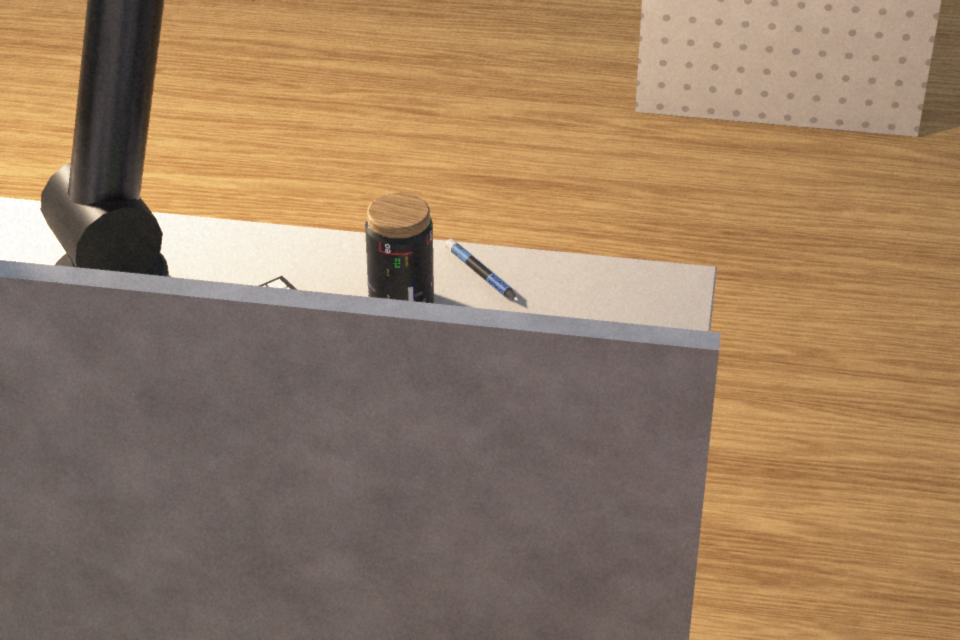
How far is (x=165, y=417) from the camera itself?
4.848 feet

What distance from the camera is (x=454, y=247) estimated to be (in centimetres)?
224.1

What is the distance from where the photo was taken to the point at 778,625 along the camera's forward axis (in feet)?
8.862

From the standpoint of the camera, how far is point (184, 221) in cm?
230.1

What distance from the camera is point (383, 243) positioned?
6.819 feet

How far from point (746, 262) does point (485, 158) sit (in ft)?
1.831

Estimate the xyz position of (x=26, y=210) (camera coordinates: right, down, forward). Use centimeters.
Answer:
(-54.8, -13.2, 231.8)

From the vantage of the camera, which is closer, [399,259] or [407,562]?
[407,562]

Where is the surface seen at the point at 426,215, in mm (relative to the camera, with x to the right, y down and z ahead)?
(-58, -114, 2084)

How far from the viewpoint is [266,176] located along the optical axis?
11.672ft

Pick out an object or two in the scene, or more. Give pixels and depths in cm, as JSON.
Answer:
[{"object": "marker", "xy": [480, 269], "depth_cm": 220.9}]

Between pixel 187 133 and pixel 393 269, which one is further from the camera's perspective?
pixel 187 133

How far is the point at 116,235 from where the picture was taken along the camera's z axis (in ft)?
6.815

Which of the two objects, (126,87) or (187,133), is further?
(187,133)

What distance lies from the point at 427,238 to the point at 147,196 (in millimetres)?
1525

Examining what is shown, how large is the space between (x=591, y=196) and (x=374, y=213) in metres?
1.462

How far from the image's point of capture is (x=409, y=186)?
3.533 meters

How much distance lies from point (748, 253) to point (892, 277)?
9.91 inches
